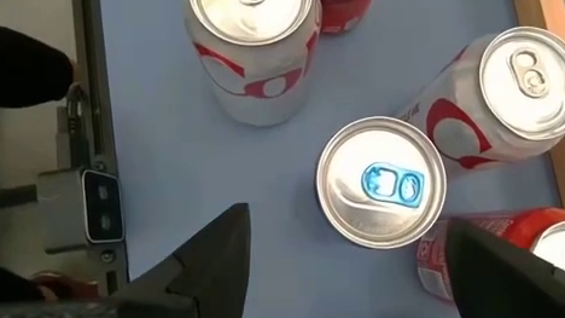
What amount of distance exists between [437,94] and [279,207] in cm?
13.3

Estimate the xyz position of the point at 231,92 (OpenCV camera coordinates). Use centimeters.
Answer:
(-2.7, -3.6, 21.8)

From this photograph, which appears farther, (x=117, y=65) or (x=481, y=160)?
(x=117, y=65)

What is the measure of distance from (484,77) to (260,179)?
16.2 centimetres

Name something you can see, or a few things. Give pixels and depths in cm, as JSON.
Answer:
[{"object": "blue-tab can", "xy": [379, 183], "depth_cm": 14.9}]

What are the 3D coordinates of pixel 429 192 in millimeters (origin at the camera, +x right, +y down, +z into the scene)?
(58, 13, 150)

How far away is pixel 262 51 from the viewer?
175mm

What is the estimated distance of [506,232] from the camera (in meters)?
0.172

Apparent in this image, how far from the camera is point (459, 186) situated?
0.928ft

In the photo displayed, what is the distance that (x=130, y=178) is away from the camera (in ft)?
0.917

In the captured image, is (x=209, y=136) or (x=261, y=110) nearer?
(x=261, y=110)

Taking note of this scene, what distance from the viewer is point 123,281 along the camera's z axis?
0.267 metres

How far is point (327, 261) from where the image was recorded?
272 millimetres

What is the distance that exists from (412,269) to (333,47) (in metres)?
0.174

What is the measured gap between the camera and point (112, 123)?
28.5cm

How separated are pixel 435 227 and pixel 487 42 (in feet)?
0.438

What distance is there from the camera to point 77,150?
0.825 feet

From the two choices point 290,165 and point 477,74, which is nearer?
point 477,74
